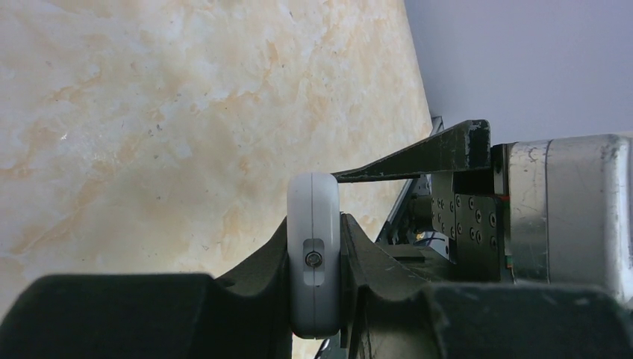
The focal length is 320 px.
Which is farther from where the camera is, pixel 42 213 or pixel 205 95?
pixel 205 95

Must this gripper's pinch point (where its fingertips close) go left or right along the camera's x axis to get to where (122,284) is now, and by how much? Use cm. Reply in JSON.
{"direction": "left", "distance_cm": 2.1}

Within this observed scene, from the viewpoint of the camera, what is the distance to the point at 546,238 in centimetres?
8.3

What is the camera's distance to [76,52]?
0.562ft

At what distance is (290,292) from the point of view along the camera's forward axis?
3.91 inches

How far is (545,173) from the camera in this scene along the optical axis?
84mm

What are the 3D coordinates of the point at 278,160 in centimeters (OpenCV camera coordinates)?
(-4.0, -1.8, 29.8)

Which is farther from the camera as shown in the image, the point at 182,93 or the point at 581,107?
the point at 581,107

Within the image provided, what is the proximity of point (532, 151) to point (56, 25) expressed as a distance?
0.222 m

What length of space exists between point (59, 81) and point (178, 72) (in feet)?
0.231

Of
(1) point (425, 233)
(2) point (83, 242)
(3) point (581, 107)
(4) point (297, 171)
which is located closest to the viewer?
(2) point (83, 242)

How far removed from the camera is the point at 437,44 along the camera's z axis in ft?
2.229

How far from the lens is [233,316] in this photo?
0.043m

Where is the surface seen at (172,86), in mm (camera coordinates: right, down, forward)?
(-101, -63, 216)

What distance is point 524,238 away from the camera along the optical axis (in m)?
0.088

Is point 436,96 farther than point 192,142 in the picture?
Yes

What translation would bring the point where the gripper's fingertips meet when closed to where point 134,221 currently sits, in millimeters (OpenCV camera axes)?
(-112, 5, 42)

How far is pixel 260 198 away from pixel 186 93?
102 mm

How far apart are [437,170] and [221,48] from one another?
0.191m

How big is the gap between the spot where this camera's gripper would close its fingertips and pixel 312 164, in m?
0.195

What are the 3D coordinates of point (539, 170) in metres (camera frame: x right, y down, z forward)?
(0.058, -0.002, 0.085)

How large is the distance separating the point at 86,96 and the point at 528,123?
0.764 metres

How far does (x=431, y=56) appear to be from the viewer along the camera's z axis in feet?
2.286

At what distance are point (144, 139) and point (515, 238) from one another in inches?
7.94

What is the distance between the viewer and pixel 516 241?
3.58 inches

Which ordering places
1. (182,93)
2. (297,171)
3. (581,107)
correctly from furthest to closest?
1. (581,107)
2. (297,171)
3. (182,93)

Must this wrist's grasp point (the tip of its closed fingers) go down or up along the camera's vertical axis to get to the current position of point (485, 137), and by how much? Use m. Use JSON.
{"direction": "up", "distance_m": 0.037}
